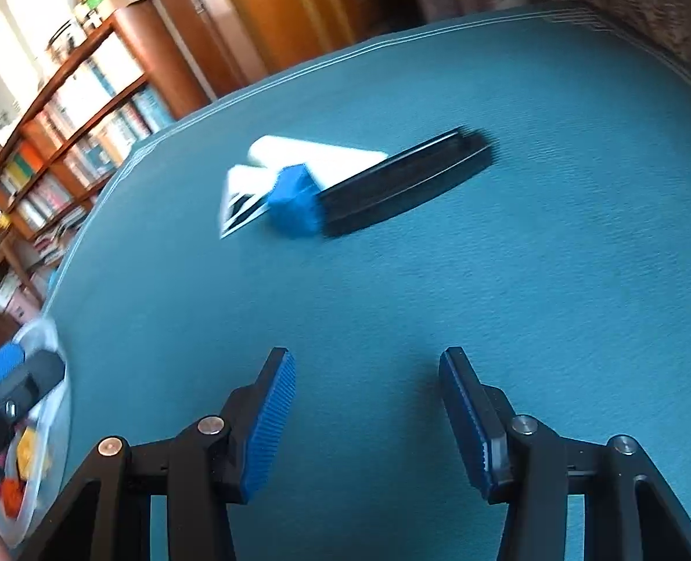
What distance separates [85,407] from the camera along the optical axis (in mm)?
204

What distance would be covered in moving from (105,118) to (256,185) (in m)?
1.323

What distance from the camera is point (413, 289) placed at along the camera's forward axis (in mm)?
157

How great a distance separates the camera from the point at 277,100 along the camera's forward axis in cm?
36.2

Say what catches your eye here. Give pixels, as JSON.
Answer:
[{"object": "bowl", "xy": [55, 398]}]

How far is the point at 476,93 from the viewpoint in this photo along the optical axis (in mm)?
227

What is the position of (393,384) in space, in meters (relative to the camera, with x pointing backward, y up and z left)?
(-0.136, -0.041, -0.019)

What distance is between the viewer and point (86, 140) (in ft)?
3.647

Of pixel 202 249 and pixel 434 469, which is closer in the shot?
pixel 434 469

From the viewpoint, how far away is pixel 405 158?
0.181m

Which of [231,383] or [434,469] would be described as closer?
[434,469]

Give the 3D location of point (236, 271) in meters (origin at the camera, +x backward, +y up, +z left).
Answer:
(-0.213, 0.005, 0.067)

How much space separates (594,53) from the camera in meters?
0.209

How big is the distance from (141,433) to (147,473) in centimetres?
13.8

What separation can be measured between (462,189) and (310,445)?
14.6 cm

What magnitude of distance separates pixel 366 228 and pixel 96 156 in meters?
1.538

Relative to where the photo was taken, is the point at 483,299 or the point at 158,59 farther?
the point at 158,59

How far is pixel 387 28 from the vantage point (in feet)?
2.181
